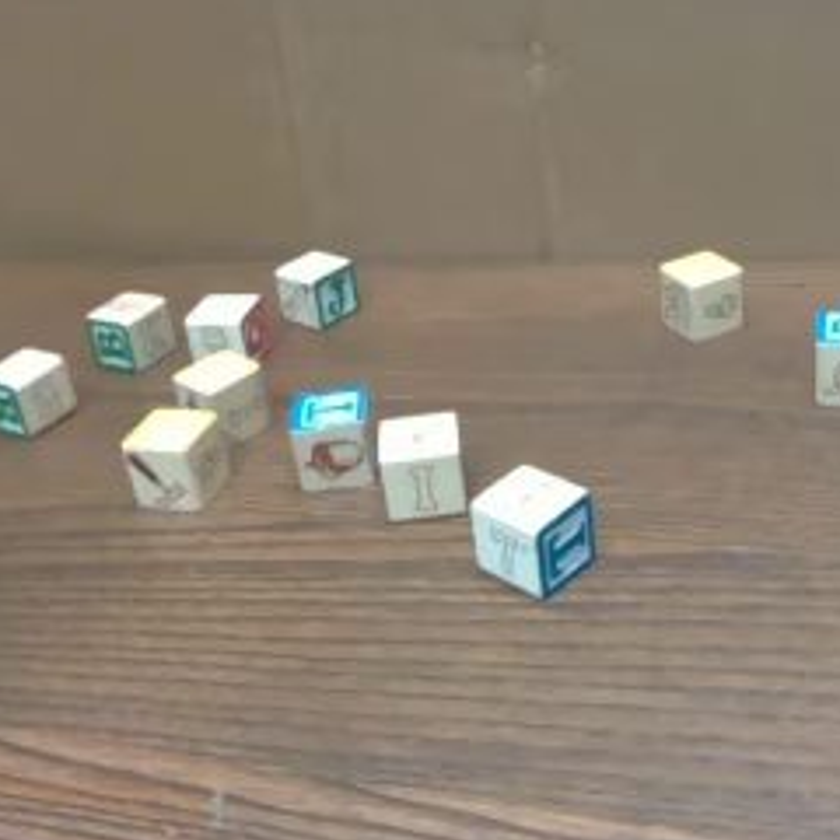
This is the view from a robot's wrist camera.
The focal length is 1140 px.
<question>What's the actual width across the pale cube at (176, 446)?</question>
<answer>4.2 centimetres.</answer>
